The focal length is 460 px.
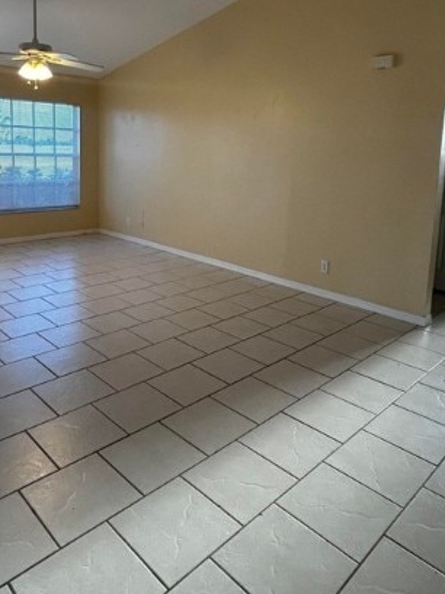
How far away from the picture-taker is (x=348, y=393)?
2.82 metres

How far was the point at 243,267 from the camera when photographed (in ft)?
16.8

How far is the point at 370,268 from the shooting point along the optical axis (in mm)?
4074

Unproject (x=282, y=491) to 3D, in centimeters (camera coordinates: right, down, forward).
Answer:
(24, 75, 208)

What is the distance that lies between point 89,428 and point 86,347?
37.2 inches

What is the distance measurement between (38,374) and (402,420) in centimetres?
205

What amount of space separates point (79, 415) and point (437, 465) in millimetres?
1703

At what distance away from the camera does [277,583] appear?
1703 mm

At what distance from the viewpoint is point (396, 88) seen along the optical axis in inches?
138

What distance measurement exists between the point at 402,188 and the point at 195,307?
6.50 ft

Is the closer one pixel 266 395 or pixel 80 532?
pixel 80 532

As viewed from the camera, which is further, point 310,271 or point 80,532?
point 310,271

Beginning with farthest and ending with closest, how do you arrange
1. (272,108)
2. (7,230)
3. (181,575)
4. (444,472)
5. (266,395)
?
(7,230) → (272,108) → (266,395) → (444,472) → (181,575)

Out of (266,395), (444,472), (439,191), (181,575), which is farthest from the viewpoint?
(439,191)

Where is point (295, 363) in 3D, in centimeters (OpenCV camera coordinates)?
(47, 38, 315)

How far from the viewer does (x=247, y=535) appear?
73.4 inches

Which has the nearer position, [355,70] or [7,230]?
[355,70]

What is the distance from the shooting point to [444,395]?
287 cm

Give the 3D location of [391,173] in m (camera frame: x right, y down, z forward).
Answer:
(1.39, -1.04, 3.72)

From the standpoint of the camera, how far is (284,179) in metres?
4.46

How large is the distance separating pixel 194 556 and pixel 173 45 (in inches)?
205

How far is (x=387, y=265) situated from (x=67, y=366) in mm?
2656

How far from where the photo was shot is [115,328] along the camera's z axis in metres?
3.55
